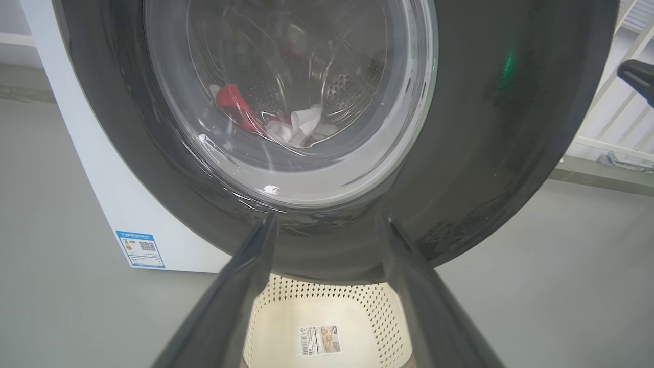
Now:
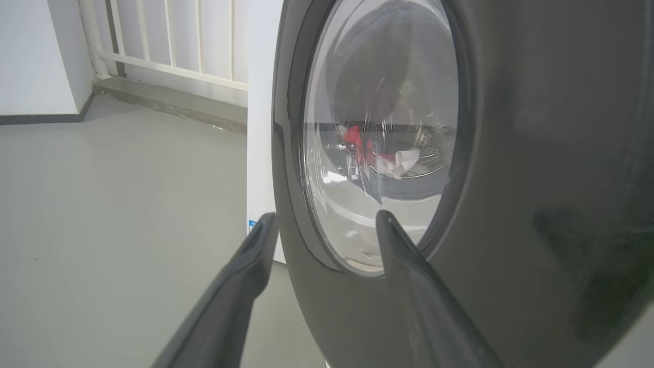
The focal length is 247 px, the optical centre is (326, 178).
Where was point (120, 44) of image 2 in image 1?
out of view
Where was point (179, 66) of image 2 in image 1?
[7, 32]
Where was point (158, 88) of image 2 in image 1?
out of view
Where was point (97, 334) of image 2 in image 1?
out of view
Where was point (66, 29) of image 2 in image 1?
out of view
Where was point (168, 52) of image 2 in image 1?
out of view
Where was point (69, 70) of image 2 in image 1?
out of view
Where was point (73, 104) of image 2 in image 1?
out of view
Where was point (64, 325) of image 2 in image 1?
out of view
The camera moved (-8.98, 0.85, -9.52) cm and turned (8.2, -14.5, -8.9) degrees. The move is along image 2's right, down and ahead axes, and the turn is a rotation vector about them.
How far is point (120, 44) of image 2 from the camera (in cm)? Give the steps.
In image 1: out of view, so can't triangulate
Depth by eye ≈ 117.2 cm
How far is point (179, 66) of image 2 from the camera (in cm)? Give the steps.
In image 1: (7, 32)
Lens distortion: too large to triangulate
Depth by eye ≈ 117.6 cm
